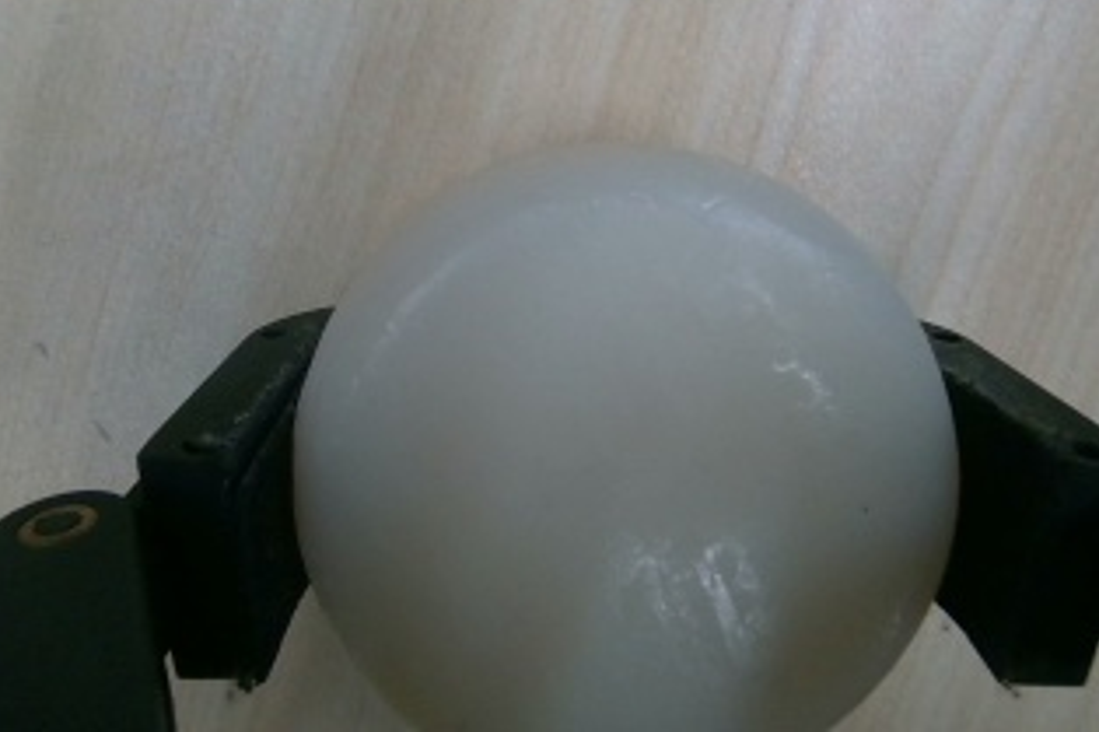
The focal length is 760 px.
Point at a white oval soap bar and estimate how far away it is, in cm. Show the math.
Pixel: (628, 429)
Edge pixels: (299, 439), (950, 439)
Size in pixels = 950 - 299 = 651 px
Real size ~ 6.3 cm
Depth = focal length * real size / size in pixels = 760 * 6.3 / 651 = 7.4 cm
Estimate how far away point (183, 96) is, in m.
0.099
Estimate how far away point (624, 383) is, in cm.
6.7
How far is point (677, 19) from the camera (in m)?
0.098
